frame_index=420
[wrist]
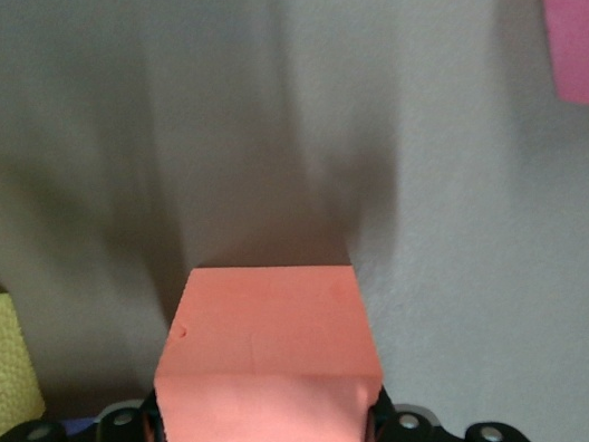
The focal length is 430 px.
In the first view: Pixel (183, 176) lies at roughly 15.3 centimeters from the camera.
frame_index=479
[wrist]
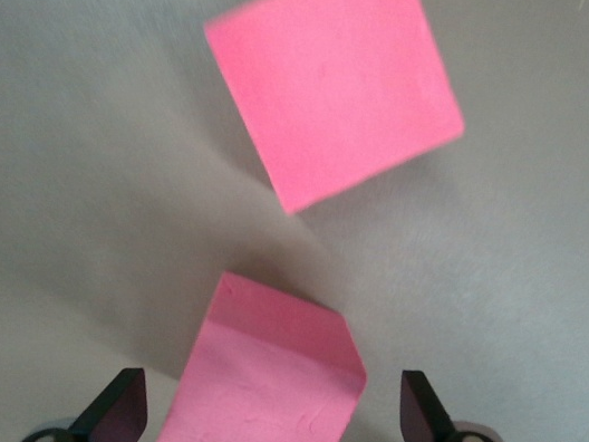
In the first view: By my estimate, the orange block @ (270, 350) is 12.0 centimeters from the camera.
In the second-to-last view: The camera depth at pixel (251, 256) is 16.4 centimeters.
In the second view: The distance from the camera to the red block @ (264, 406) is 14.4 centimeters.
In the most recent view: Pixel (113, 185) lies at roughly 18.8 centimeters from the camera.
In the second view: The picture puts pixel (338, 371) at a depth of 14.4 centimeters.
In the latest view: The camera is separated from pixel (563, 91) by 19.2 centimeters.
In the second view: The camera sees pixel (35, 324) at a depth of 19.5 centimeters.
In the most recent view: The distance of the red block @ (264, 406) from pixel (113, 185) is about 11.3 centimeters.
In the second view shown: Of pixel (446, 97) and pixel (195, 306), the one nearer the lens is pixel (446, 97).
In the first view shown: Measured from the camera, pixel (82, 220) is 15.8 centimeters away.
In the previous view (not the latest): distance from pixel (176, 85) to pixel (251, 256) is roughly 6.6 centimeters
